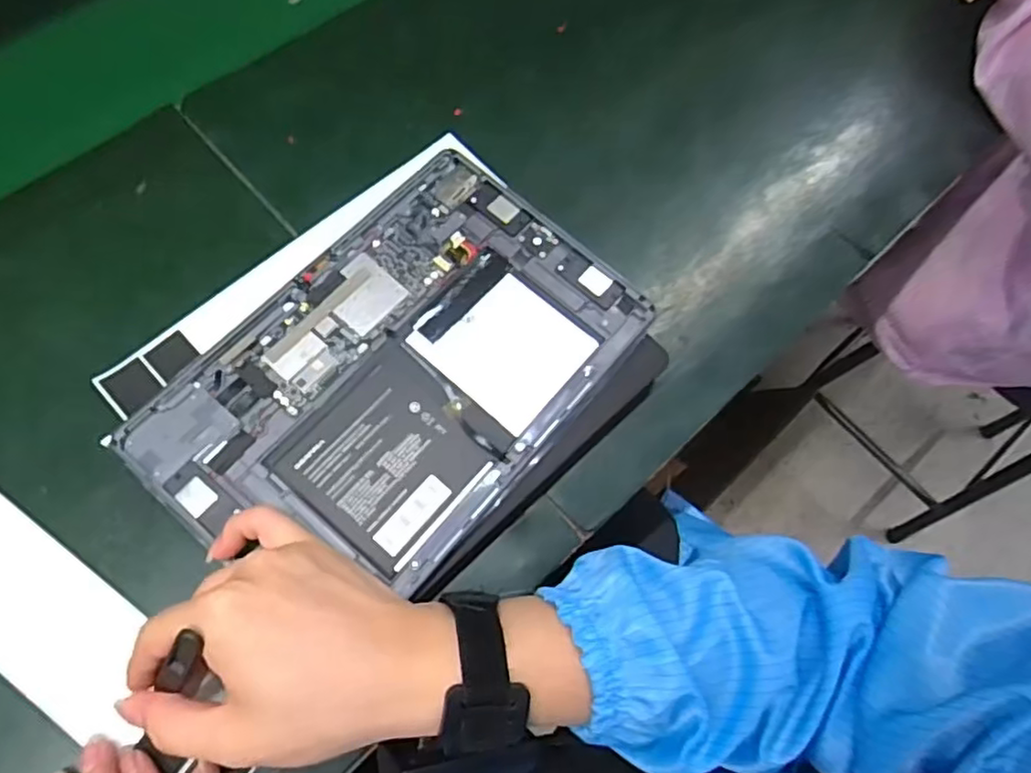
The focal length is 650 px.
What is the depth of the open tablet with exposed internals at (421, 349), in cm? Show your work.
Edge pixels: (197, 540), (545, 217)
True size: about 25.9 cm
Size in the image = sqrt((545 - 197)^2 + (540 - 217)^2) = 475 px
Distance = focal length * true size / size in the image = 650 * 25.9 / 475 = 35.4 cm
